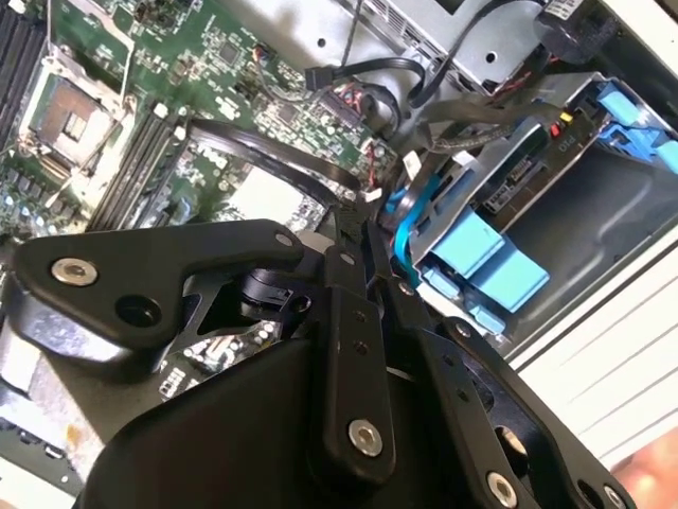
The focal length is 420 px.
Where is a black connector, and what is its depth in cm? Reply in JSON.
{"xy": [319, 76], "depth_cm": 27.9}
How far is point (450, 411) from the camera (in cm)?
7.6
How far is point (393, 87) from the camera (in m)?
0.304
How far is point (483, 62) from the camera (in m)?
0.218
